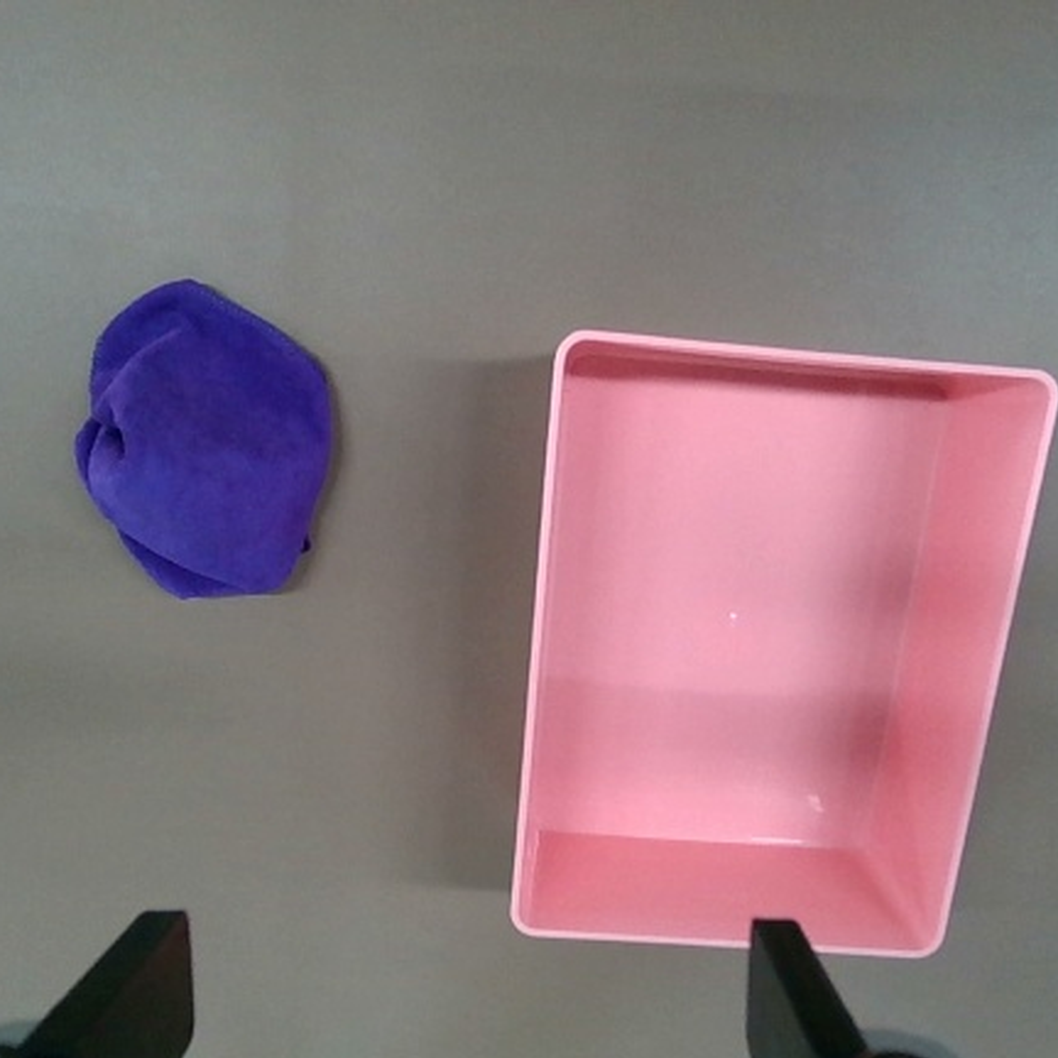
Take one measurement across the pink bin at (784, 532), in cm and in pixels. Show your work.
True size ~ 25.9 cm
Edges: (533, 630), (997, 671)
Size in the image = sqrt((997 - 533)**2 + (671 - 630)**2) = 466 px
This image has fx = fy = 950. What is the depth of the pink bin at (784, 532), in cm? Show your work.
Distance from the camera = focal length * true size / size in the image = 950 * 25.9 / 466 = 52.8 cm
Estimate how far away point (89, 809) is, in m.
0.609
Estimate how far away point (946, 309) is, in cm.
53.5
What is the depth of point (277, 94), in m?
0.503
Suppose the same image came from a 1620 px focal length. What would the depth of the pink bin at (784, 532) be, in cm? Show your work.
Distance from the camera = focal length * true size / size in the image = 1620 * 25.9 / 466 = 90.0 cm
